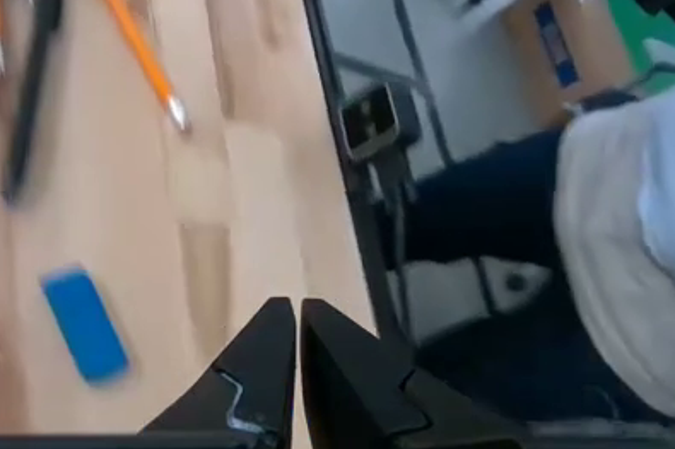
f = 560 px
Input: The blue eraser width? Answer in m. Return JSON.
Output: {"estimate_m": 0.022}
Input: how long is the blue eraser
Answer in m. Return JSON.
Output: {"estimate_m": 0.054}
